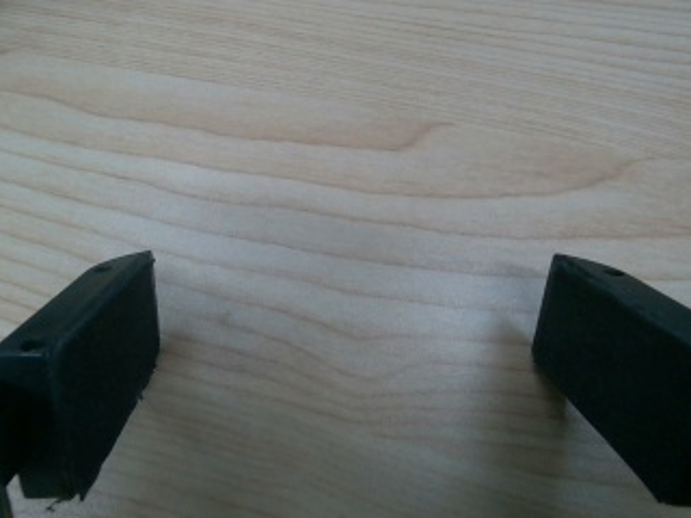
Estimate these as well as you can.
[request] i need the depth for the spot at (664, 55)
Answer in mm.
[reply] About 155 millimetres.
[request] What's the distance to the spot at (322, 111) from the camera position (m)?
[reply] About 0.13 metres.
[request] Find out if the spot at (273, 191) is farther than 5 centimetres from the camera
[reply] Yes.
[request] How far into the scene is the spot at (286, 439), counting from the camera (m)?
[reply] About 0.09 metres.
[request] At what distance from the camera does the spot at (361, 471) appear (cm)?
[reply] About 9 centimetres.
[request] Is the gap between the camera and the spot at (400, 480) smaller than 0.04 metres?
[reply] No.
